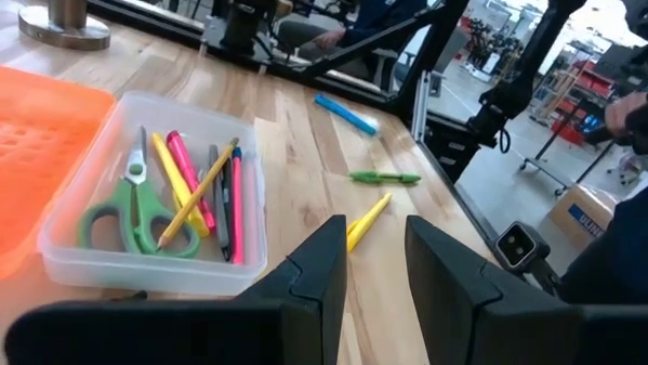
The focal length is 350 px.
If the photo is flipped horizontally, on which side of the yellow marker at pixel [359, 227] would the pencil at pixel [171, 230] appear: left or right?
(a) right
(b) left
(a)
After mirroring the image left-to-right, which would appear higher, the pink pen at pixel [174, 141] or the pencil at pixel [171, 230]?
(a) the pink pen
(b) the pencil
(a)
Would the pencil at pixel [171, 230] sit on the left once the photo is rotated through 180 degrees?
(a) yes
(b) no
(b)
If the pink pen at pixel [174, 141] and the yellow marker at pixel [359, 227] swapped places, which way would the yellow marker at pixel [359, 227] have to move across the image, right or left?
(a) left
(b) right
(a)
Treated as a south-up map, would the pink pen at pixel [174, 141] lie to the south of the yellow marker at pixel [359, 227]?
(a) no
(b) yes
(b)
